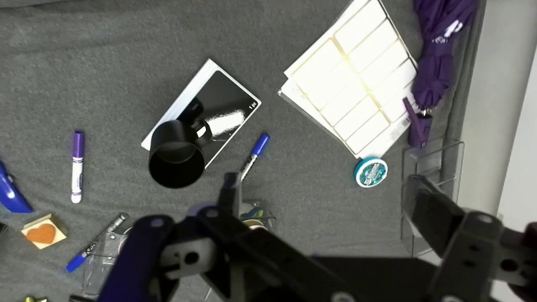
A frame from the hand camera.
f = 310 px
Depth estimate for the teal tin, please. 74.5 centimeters.
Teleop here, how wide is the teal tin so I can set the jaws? 8.2 centimeters.
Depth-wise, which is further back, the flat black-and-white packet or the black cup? The flat black-and-white packet.
